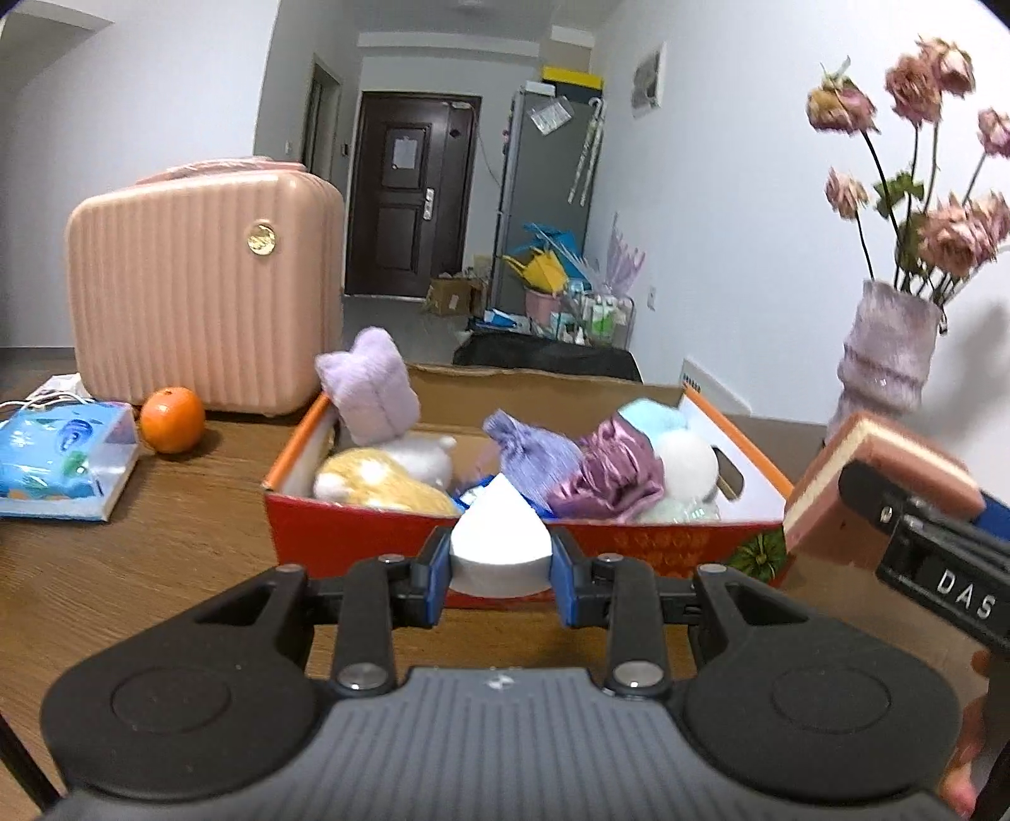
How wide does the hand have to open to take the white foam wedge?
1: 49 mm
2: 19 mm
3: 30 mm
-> 3
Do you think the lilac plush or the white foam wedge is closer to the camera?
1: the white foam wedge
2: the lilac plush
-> 1
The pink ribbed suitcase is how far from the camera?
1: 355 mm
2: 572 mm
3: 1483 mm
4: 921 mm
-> 1
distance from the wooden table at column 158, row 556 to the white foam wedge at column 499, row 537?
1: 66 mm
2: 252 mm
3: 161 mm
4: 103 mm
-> 2
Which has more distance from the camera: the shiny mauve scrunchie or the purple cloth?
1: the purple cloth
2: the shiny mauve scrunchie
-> 1
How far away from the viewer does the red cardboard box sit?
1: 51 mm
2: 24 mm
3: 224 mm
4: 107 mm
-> 3
